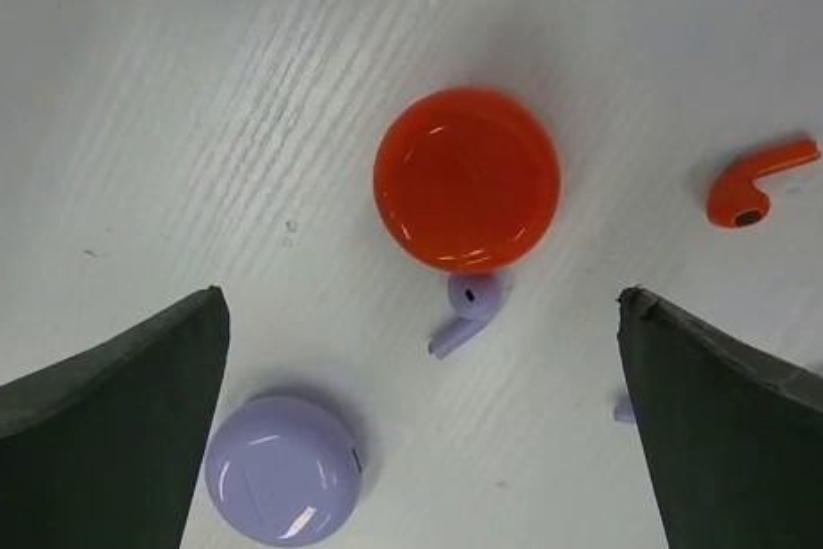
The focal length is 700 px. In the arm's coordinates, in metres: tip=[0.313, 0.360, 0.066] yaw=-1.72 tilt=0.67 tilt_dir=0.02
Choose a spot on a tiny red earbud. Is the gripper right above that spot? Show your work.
Tiny red earbud: pixel (736, 203)
Where the gripper would land: (439, 260)
Gap right in the picture ≈ 0.075 m
Gap up in the picture ≈ 0.015 m
Picture right, in the arm's axes = (cos(yaw), sin(yaw)) = (cos(-1.72), sin(-1.72)) = (-0.149, -0.989)
Picture up, in the arm's axes = (-sin(yaw), cos(yaw)) = (0.989, -0.149)
Move = gap right · picture right + gap up · picture up = 0.075 · (-0.149, -0.989) + 0.015 · (0.989, -0.149) = (0.004, -0.076) m
New position = tip + move = (0.313, 0.360) + (0.004, -0.076) = (0.317, 0.284) m
Distance to move = √(0.004² + (-0.076)²) = 0.076 m
Lined up (within 0.02 m)? 0.076 ≥ 0.02, so no
